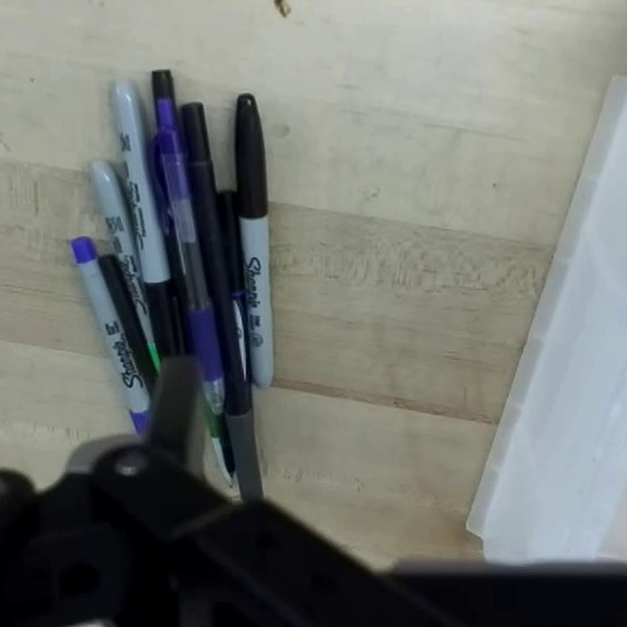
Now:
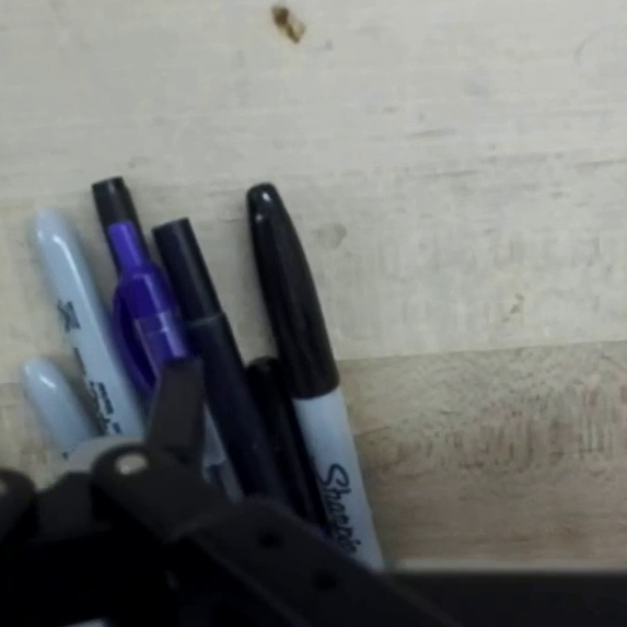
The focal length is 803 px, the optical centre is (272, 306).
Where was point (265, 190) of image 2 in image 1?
[248, 98]
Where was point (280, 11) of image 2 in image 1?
out of view
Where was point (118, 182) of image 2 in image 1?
[167, 72]
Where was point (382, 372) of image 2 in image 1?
[293, 213]
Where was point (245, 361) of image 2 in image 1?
[217, 190]
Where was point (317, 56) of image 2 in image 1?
[294, 27]
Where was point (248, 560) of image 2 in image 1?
on the gripper
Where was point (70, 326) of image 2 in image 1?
[125, 148]
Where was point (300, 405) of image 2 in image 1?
[243, 221]
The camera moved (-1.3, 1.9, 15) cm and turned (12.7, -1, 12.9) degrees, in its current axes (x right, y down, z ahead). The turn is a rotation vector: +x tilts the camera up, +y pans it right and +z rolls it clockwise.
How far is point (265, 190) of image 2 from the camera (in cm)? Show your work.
Match in image 1: (248, 98)
Lens distortion: small
With the camera's turn undone = (248, 98) rotated by (-12.7, 1, -12.9) degrees = (238, 288)
Disparity in y = 288 - 190 = 98 px
Pixels from centre = 288 - 306 = -18 px
Depth = (focal length × move down - pixels from centre × move ahead) / disparity = (803 × 1.9 - (-18) × 15) / 98 = (1525.7 - (-270)) / 98 = 1795.7 / 98 = 18.3 cm
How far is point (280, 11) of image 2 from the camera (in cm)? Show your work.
Match in image 1: out of view, so can't triangulate
Depth ≈ 18.0 cm
